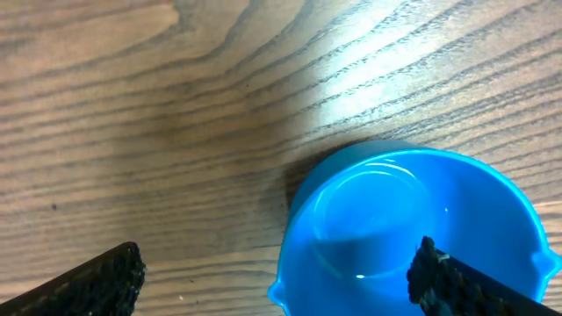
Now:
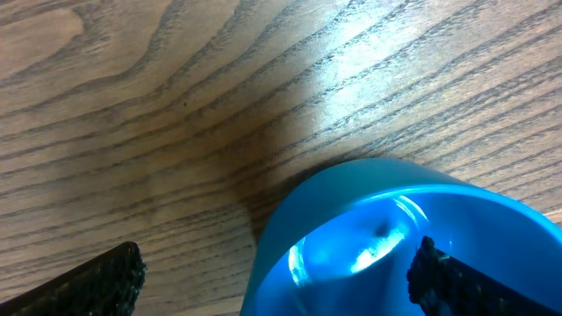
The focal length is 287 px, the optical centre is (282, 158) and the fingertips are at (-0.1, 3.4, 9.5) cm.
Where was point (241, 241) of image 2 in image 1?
[276, 200]
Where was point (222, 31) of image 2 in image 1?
[284, 31]
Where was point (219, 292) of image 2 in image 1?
[252, 242]
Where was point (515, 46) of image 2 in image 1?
[514, 65]
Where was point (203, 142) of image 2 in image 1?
[257, 116]
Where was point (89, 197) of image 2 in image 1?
[161, 151]
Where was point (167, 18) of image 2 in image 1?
[243, 18]
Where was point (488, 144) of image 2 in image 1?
[485, 142]
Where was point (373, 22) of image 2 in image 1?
[402, 35]
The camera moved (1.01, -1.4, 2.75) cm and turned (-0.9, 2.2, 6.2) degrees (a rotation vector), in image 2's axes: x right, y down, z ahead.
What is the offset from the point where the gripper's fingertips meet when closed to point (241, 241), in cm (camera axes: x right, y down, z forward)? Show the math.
Same point in image 1: (276, 200)
Lens distortion: small
Without the rotation = (276, 200) rotated by (0.9, -2.2, -6.2) degrees = (269, 196)
Parallax in y = 196 - 241 = -45 px
Pixels from centre = 196 - 158 = 38 px
Depth = (focal length × move down - pixels from centre × move ahead) / parallax = (287 × (-1.4) - 38 × 2.75) / (-45) = (-401.8 - 104.5) / (-45) = -506.3 / (-45) = 11.3 cm
Right of the camera = (x - centre x) × depth / focal length = (241 - 282) × 11.3 / 287 = -1.6 cm
Down from the camera = (y - centre y) × depth / focal length = (241 - 158) × 11.3 / 287 = 3.3 cm
Offset = (right, down, depth) - fingertips = (-1.6, 3.3, 11.3) - (-0.1, 3.4, 9.5) = (-1.5, -0.1, 1.8) cm
Would the fingertips close on that exact spot? no
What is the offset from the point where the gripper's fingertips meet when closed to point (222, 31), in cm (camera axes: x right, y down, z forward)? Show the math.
Same point in image 1: (284, 31)
Lens distortion: small
Without the rotation = (284, 31) rotated by (0.9, -2.2, -6.2) degrees = (259, 27)
Parallax in x = 259 - 222 = 37 px
Pixels from centre = 259 - 282 = -23 px
Depth = (focal length × move right - pixels from centre × move ahead) / parallax = (287 × 1.01 - (-23) × 2.75) / 37 = (289.87 - (-63.25)) / 37 = 353.12 / 37 = 9.5 cm
Right of the camera = (x - centre x) × depth / focal length = (222 - 282) × 9.5 / 287 = -2.0 cm
Down from the camera = (y - centre y) × depth / focal length = (31 - 158) × 9.5 / 287 = -4.2 cm
Offset = (right, down, depth) - fingertips = (-2.0, -4.2, 9.5) - (-0.1, 3.4, 9.5) = (-1.9, -7.6, 0.0) cm
Would the fingertips close on that exact spot? no
